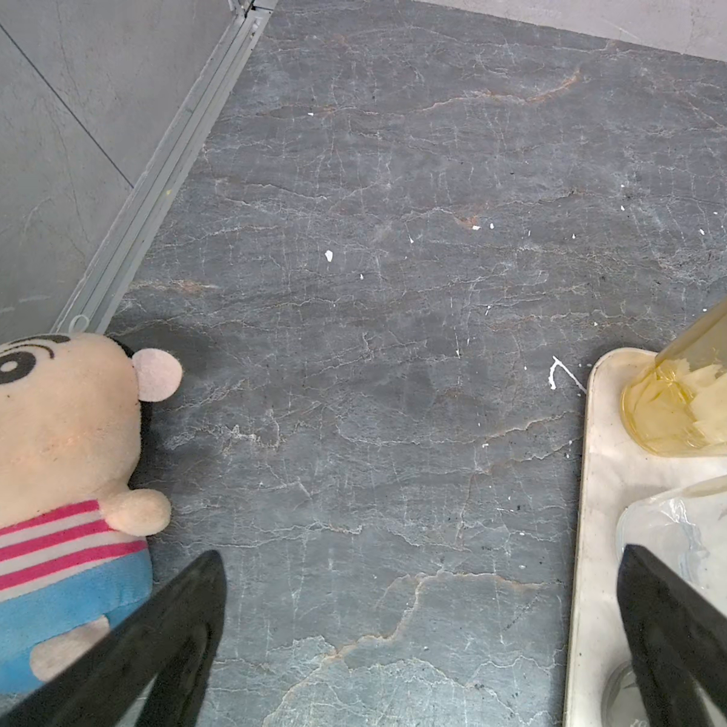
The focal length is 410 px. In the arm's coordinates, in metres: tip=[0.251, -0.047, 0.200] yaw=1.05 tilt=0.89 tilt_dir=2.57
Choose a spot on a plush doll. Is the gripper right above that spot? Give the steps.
Plush doll: pixel (7, 455)
Spot straight below the gripper: (408, 554)
Gap right in the image ≈ -0.197 m
Gap up in the image ≈ 0.045 m
Image right, in the arm's axes = (cos(yaw), sin(yaw)) = (cos(1.05), sin(1.05)) = (0.498, 0.867)
Image up, in the arm's axes = (-sin(yaw), cos(yaw)) = (-0.867, 0.498)
Move = gap right × image right + gap up × image up = -0.197 × (0.498, 0.867) + 0.045 × (-0.867, 0.498) = (-0.137, -0.148) m
Target = tip + move = (0.251, -0.047) + (-0.137, -0.148) = (0.114, -0.195) m
Length of the move = √((-0.137)² + (-0.148)²) = 0.202 m
Lined up (within 0.02 m)? 0.202 ≥ 0.02, so no
